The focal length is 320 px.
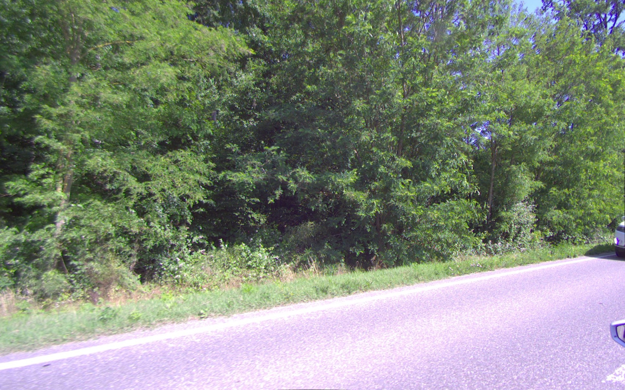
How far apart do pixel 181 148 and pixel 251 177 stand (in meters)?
2.23

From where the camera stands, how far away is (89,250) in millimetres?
7491

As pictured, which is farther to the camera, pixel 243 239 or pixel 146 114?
pixel 243 239

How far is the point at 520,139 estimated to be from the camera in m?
12.7

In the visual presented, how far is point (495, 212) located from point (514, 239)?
1.29 metres

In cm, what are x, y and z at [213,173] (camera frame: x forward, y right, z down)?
(1062, -337, -76)

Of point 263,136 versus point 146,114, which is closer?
point 146,114

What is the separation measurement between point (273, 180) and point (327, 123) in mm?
2602

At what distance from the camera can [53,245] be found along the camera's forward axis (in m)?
7.09

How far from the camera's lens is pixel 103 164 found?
7082 mm

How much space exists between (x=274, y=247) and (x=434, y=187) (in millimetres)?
5112

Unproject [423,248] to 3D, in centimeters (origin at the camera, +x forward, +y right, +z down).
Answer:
(1048, 356, 162)

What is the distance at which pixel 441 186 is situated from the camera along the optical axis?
8635 mm

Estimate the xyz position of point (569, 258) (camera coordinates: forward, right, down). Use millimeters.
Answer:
(8809, 6998, 1623)

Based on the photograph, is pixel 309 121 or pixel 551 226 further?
pixel 551 226

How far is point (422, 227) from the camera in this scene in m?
9.81

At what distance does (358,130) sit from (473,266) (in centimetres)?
485

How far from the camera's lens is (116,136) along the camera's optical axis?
24.1 ft

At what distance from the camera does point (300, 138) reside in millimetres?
11251

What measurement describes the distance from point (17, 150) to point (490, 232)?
63.1 feet

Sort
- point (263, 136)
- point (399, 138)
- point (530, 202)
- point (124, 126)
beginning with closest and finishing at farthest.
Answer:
point (124, 126) < point (399, 138) < point (263, 136) < point (530, 202)

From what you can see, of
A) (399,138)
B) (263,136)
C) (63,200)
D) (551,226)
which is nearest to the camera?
(63,200)

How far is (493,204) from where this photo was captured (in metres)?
13.7
